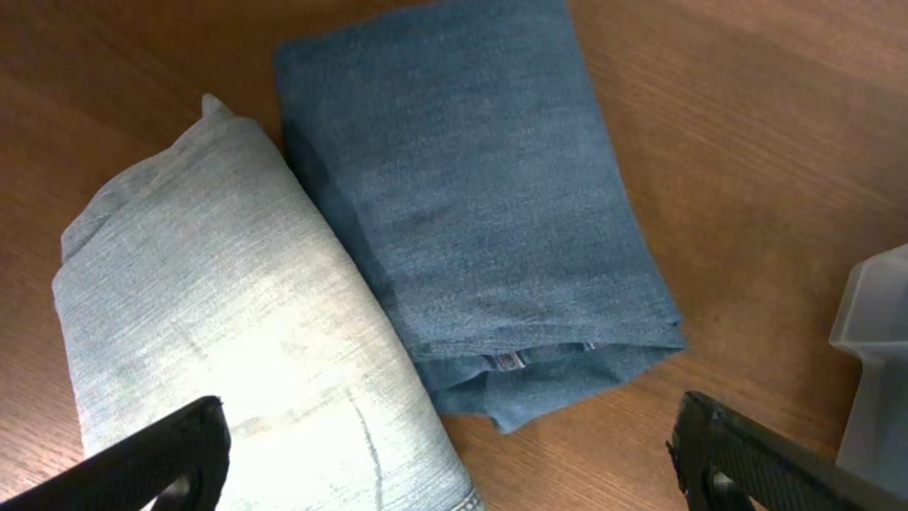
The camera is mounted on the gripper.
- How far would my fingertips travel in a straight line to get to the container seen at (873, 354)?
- The fingertips are 11.5in from the container seen at (873, 354).
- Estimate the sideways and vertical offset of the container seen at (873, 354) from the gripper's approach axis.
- The alignment correction needed for the container seen at (873, 354) in the gripper frame is 9.4in to the right and 3.6in down.
